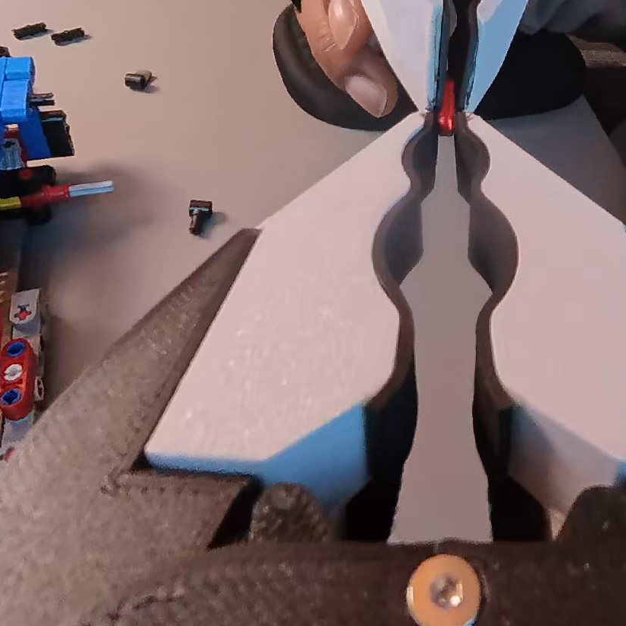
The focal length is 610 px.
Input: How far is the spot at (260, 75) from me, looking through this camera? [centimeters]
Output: 33.9
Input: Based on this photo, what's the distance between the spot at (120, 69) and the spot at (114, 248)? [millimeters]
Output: 127
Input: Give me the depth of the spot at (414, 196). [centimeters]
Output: 10.1
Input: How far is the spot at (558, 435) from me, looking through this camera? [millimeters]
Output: 67
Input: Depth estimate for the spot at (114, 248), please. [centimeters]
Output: 26.9
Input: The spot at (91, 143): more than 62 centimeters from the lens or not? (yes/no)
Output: no
